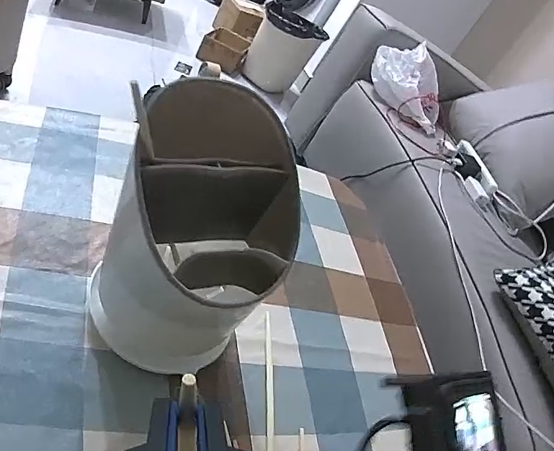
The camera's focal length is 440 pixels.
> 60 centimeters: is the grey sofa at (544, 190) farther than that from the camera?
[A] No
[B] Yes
B
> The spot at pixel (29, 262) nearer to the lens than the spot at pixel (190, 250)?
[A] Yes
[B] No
B
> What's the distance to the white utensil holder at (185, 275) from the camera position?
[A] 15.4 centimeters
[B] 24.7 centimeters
B
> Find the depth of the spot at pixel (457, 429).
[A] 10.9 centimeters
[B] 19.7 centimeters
B
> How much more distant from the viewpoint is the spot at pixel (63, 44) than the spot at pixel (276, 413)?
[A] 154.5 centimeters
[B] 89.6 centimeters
B
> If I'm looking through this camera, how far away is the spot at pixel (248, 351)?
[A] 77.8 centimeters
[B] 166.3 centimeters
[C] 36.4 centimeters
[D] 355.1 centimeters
C
